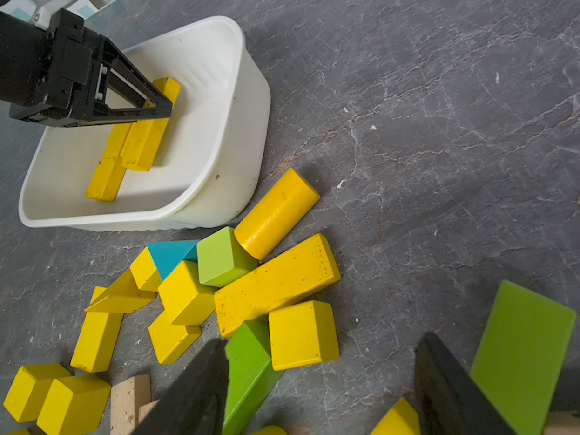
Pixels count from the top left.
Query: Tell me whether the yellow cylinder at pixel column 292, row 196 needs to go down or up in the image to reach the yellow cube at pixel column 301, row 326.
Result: down
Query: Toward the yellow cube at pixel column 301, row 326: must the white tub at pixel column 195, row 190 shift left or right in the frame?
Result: right
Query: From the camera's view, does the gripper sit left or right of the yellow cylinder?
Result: right
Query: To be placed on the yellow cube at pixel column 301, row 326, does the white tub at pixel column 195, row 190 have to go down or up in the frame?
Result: down
